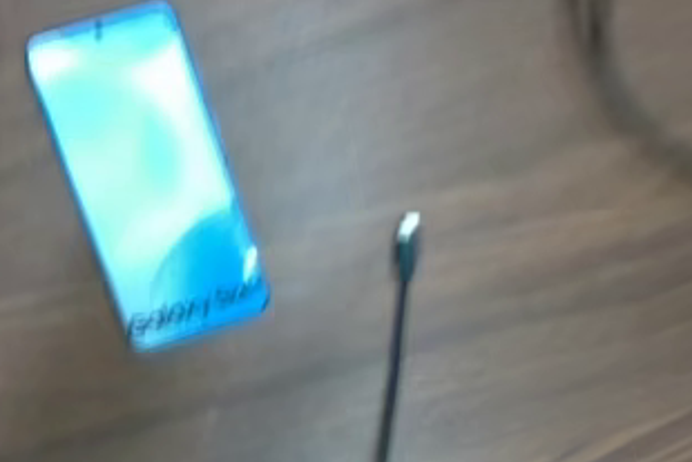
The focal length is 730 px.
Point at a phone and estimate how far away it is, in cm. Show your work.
Pixel: (110, 61)
Edge pixels: (93, 19), (205, 332)
Span in the image = √((205 − 93)² + (332 − 19)²) = 332 px
Physical span ≈ 16.0 cm
Depth = focal length × physical span ÷ span in the image = 730 × 16.0 ÷ 332 = 35.2 cm
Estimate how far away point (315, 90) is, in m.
0.374
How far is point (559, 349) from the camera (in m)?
0.414
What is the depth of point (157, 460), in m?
0.384
